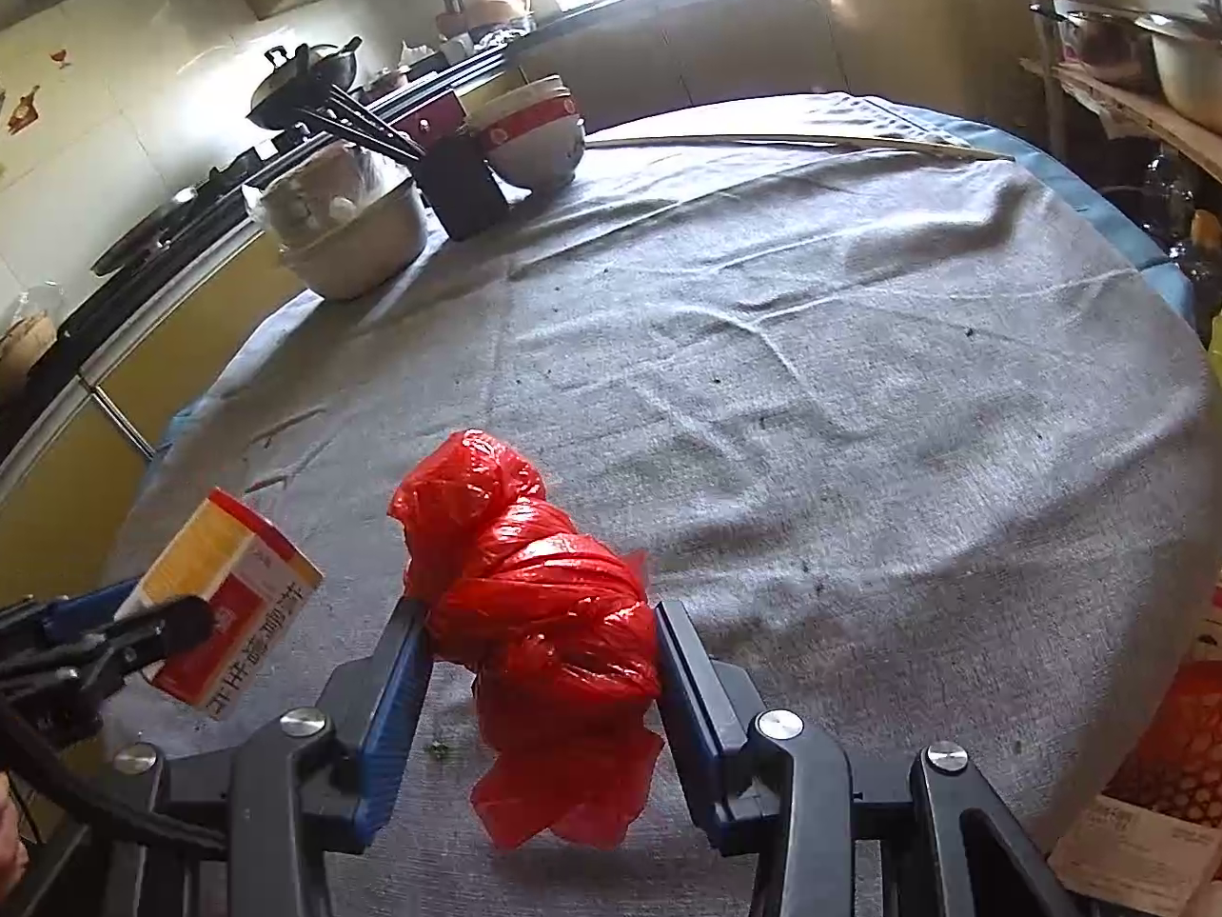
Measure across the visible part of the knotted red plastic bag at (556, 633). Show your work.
Actual size: about 4.0 cm
Endpoints: (457, 665), (649, 603)
Size in the image = sqrt((649 - 457)^2 + (665 - 603)^2) = 202 px
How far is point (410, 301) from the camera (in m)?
0.51
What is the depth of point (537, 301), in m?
0.40
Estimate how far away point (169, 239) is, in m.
0.76
